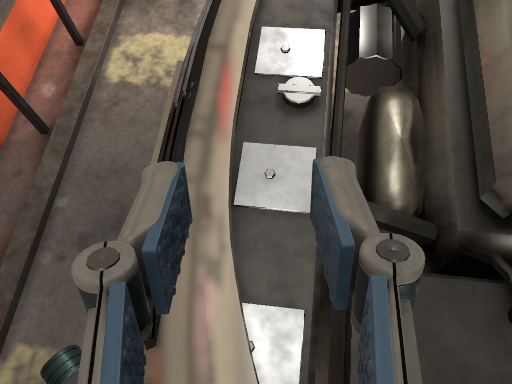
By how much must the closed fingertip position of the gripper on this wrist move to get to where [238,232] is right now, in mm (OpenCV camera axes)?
(-18, 40, 361)

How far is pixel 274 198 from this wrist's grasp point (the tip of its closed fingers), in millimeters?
373

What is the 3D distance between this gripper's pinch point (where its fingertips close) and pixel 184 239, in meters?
0.023

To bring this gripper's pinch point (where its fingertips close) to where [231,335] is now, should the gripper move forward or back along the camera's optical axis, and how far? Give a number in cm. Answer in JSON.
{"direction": "forward", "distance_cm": 28.1}

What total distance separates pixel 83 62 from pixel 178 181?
171.1cm

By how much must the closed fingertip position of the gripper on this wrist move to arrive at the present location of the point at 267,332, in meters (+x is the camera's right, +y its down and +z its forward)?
(0.014, 0.139, 0.307)

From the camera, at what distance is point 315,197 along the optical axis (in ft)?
0.464

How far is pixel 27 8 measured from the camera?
161.3cm

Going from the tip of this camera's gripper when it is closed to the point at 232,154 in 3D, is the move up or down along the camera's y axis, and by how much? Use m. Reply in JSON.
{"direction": "up", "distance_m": 0.052}

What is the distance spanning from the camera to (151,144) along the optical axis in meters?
1.512

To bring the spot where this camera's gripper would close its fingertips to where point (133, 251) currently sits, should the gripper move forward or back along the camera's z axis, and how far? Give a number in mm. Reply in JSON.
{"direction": "back", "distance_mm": 32}

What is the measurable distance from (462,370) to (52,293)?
120.4 centimetres

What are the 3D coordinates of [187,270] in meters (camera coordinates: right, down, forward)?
(-0.076, 0.087, 0.477)

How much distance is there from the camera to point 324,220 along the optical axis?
0.409ft

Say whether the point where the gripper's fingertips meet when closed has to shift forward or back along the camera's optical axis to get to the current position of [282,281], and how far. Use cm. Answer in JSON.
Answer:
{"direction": "forward", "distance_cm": 33.3}

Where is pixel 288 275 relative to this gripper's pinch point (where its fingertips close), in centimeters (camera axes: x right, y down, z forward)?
(3.8, 8.5, 33.6)

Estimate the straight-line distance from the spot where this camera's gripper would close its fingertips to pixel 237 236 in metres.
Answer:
0.362

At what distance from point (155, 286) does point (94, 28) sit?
6.074 ft

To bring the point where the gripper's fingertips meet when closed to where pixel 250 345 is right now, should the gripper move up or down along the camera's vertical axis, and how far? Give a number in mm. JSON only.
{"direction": "down", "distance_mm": 148}

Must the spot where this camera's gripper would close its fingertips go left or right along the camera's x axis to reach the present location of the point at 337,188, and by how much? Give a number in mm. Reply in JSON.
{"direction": "right", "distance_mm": 25}
